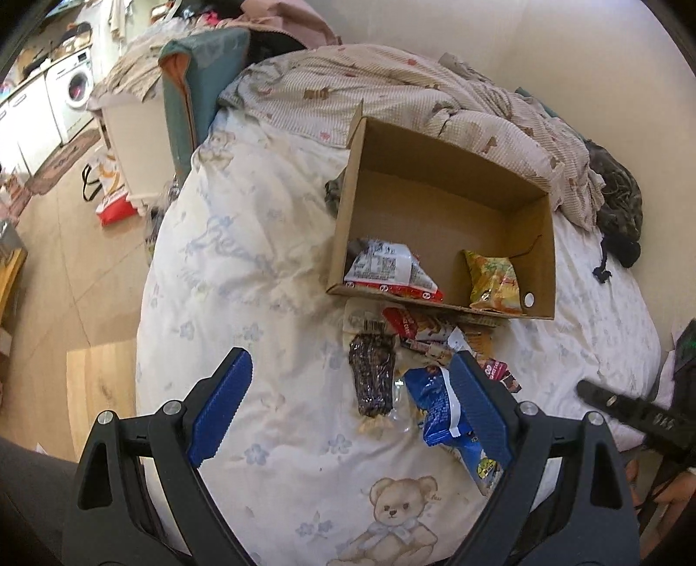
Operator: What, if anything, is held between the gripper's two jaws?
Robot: Nothing
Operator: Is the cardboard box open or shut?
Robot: Open
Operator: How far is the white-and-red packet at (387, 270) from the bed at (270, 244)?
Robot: Roughly 15.7 cm in a straight line.
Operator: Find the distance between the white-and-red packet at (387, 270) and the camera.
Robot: Maybe 25.3 cm.
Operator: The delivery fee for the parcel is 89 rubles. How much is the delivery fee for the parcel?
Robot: 89 rubles
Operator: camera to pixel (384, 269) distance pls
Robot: Looks like 25.3 cm.
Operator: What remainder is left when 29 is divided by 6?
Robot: Dividing 29 by 6 leaves a remainder of 5.
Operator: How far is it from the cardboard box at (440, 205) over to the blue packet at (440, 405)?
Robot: Close to 27.0 cm.
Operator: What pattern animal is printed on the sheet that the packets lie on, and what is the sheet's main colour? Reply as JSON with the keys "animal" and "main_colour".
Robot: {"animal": "teddy bear", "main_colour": "white"}
